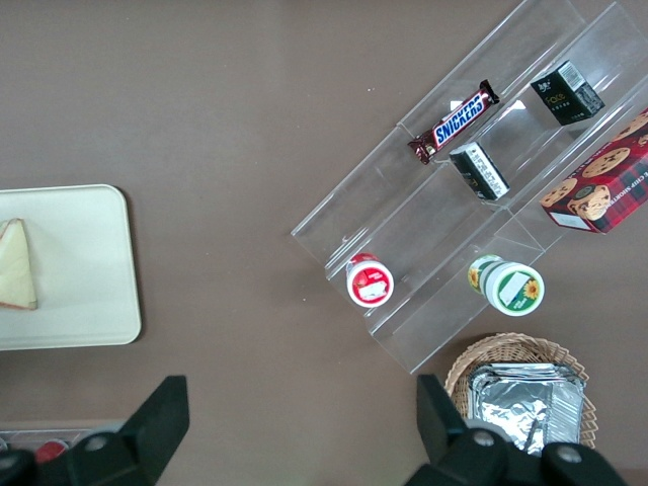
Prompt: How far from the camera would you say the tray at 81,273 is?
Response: 63.4 centimetres.

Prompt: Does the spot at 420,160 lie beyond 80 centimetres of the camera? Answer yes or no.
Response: No.

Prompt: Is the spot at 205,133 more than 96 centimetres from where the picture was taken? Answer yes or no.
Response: No.

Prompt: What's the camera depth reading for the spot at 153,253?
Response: 62.9 centimetres.

